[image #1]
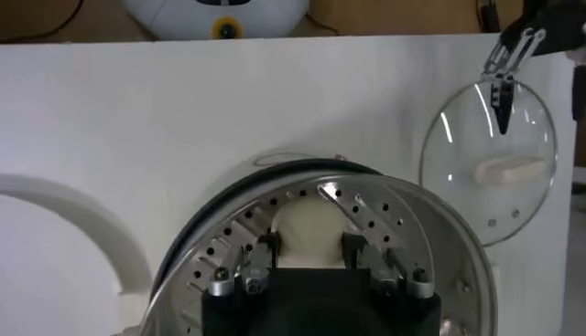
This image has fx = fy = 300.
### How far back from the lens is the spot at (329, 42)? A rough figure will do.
41 cm

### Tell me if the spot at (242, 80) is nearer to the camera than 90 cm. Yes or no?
Yes

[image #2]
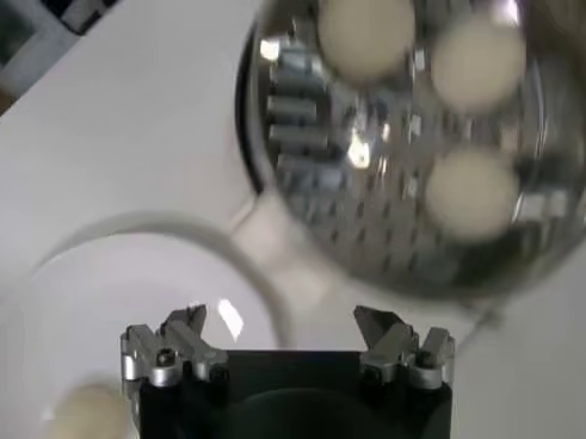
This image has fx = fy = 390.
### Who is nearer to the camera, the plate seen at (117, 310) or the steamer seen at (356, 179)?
The steamer

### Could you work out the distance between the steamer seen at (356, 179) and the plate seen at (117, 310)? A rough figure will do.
30 cm

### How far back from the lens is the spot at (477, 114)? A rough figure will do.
36 cm

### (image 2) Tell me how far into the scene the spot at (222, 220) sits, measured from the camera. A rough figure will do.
45 cm

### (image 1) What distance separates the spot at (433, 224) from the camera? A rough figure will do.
27 cm

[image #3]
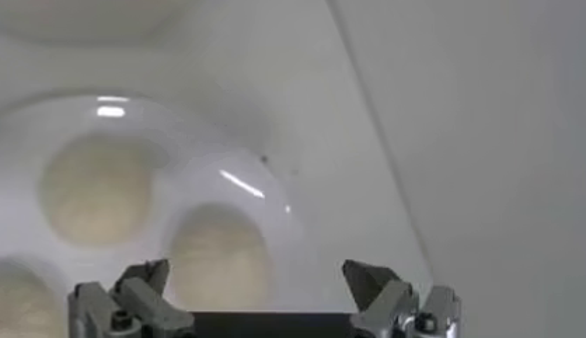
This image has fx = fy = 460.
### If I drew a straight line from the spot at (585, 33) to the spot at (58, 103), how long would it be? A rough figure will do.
38 cm

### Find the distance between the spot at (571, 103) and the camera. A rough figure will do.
36 cm

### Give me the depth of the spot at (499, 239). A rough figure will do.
42 cm

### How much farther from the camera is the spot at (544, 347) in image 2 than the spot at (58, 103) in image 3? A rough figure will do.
25 cm

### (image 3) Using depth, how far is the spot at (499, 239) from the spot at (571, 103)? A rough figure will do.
13 cm

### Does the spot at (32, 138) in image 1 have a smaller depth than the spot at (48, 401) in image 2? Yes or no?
Yes

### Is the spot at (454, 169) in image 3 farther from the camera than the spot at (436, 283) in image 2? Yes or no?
Yes

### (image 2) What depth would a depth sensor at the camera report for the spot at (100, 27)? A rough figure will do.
41 cm

